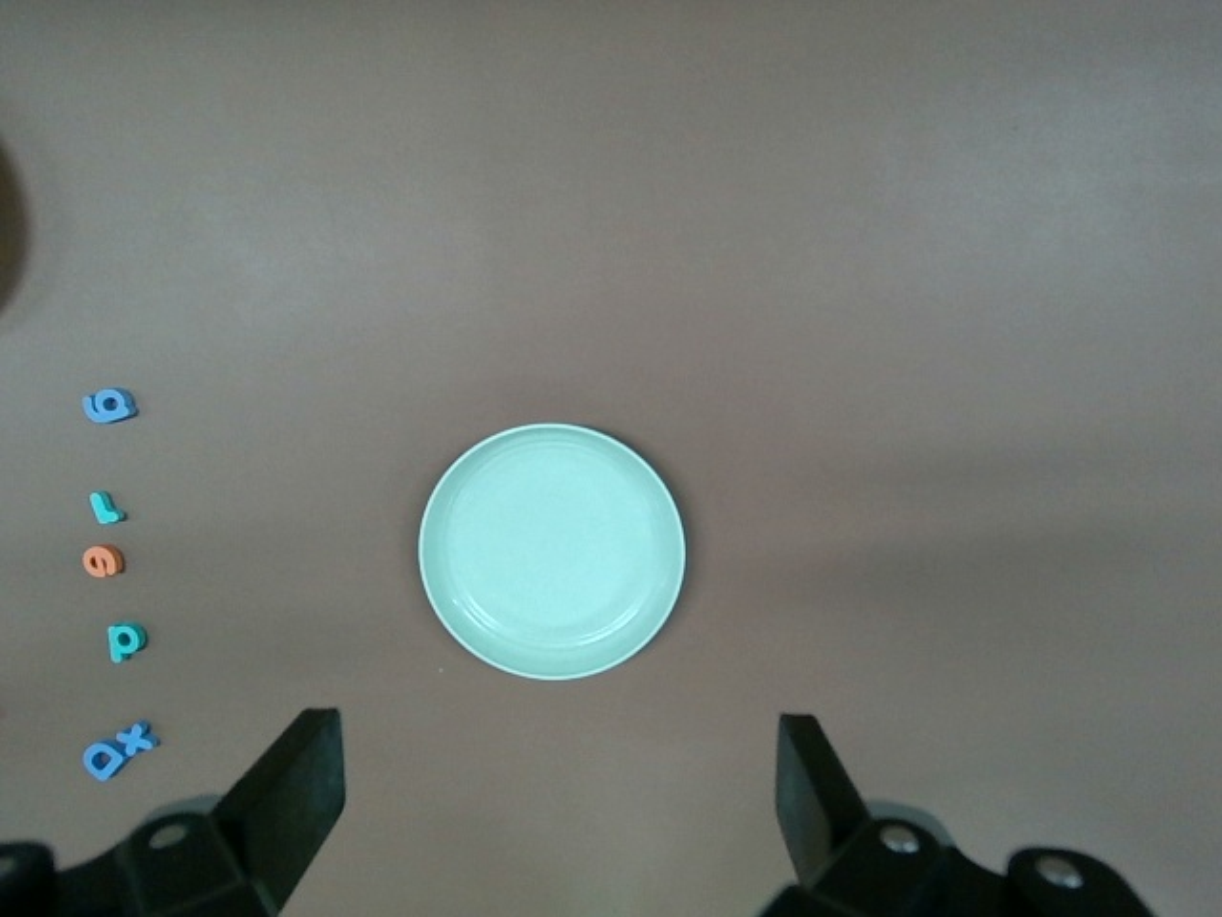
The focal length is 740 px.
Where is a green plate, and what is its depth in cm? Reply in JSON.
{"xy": [548, 530], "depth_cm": 56.9}
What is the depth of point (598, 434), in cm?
53.6
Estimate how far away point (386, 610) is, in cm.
59.0
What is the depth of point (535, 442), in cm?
55.1
